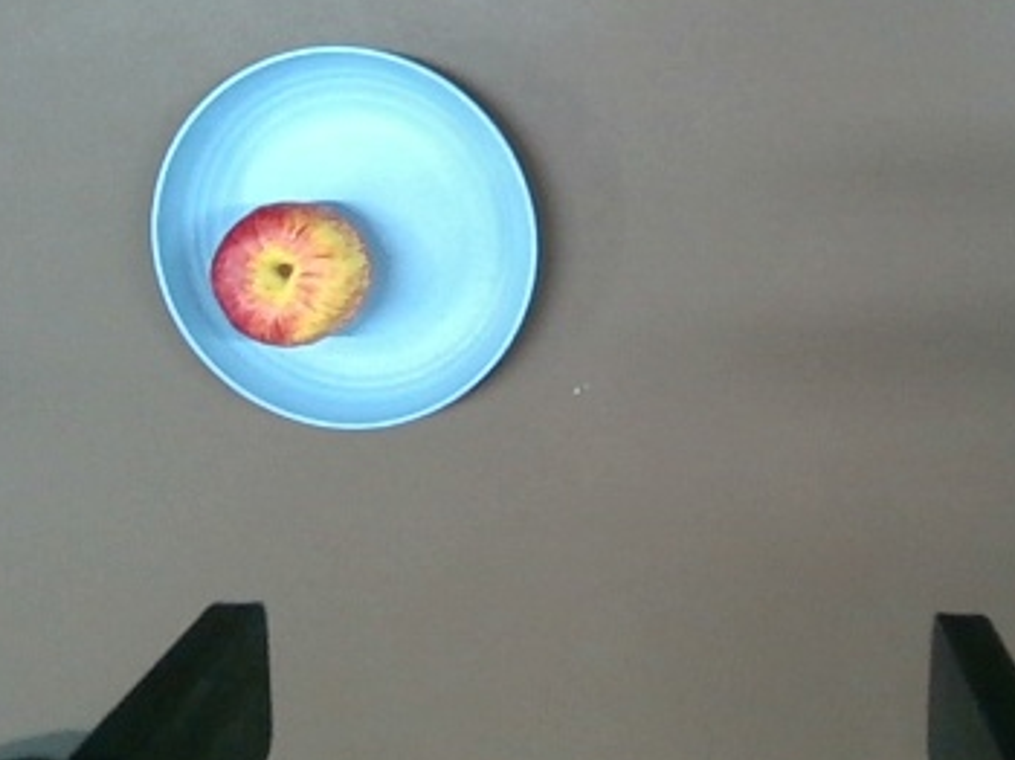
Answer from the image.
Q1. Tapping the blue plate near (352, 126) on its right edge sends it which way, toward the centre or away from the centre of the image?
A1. Away from the centre

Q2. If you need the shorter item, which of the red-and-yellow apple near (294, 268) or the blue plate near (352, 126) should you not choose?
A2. The blue plate

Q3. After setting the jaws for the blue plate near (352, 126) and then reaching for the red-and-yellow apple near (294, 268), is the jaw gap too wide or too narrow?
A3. Too wide

